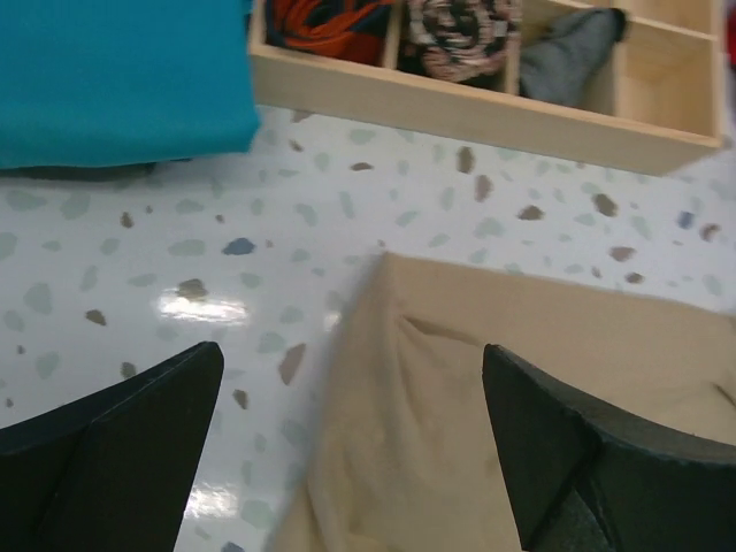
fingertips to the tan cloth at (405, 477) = 11.5 centimetres
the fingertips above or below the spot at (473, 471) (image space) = above
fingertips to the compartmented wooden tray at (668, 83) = 34.0 centimetres
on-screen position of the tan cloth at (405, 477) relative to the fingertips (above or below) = below
